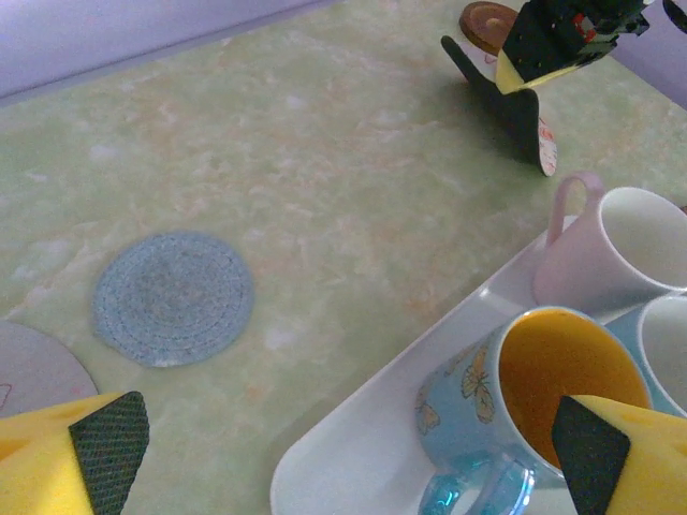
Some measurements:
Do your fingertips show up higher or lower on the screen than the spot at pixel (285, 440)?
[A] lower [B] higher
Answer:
[B] higher
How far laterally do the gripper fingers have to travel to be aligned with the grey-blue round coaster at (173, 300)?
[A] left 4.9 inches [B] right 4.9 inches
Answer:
[A] left 4.9 inches
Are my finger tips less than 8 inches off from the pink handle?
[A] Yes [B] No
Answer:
[B] No
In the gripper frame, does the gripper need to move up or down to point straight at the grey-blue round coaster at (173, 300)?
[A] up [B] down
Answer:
[B] down
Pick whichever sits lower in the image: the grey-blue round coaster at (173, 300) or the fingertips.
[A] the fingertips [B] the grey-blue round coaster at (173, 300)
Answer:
[A] the fingertips
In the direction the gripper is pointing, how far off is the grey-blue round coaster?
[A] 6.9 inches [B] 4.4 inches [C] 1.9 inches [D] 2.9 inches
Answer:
[A] 6.9 inches
